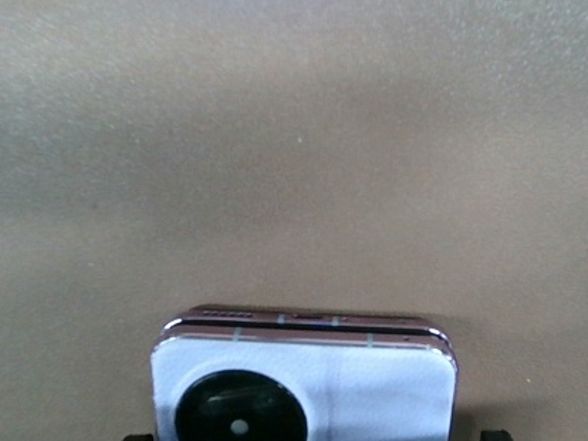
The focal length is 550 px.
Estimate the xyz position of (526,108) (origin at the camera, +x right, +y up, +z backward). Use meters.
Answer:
(0.051, 0.025, -0.118)

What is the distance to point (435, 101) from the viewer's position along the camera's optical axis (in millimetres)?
120

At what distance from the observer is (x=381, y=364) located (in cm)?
12.2

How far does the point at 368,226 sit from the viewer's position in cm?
12.9

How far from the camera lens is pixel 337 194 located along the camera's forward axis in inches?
5.04

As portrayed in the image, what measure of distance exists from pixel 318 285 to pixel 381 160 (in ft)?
0.112

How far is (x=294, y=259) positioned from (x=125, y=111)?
0.051m

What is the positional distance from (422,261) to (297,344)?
36mm

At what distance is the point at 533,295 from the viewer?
129mm

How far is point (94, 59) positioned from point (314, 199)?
0.187ft

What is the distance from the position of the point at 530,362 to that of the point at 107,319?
0.108m

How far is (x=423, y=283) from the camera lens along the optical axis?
13.2 centimetres

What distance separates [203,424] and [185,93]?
0.075 m

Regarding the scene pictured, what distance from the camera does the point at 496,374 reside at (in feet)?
0.445

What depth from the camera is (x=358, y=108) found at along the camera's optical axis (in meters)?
0.122

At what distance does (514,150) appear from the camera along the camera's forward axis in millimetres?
120

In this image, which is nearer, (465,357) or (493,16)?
(493,16)

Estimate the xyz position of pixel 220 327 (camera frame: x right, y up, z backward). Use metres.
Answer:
(-0.017, -0.025, -0.129)

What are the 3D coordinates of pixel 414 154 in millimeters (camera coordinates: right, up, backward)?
(27, 15, -123)
